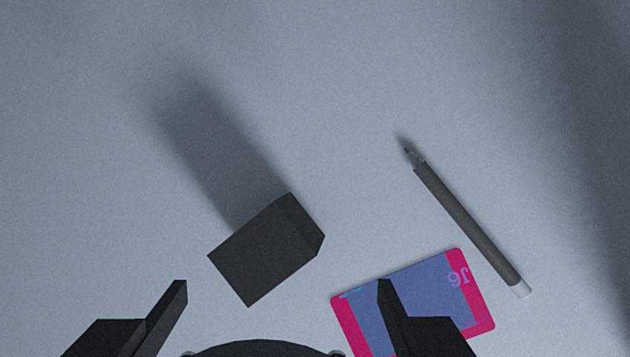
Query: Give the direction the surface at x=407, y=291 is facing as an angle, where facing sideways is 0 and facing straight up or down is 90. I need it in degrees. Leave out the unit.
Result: 90
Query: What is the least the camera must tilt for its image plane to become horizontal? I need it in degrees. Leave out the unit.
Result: 8
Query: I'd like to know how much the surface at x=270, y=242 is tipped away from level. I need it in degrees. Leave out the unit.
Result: 0
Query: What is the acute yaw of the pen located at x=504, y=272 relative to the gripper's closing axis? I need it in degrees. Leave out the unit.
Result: 50
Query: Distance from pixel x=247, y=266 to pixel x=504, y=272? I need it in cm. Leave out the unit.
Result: 14.3
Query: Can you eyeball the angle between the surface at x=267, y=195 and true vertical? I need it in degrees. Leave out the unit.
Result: 90
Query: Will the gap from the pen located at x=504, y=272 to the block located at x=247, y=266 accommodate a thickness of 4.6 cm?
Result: yes
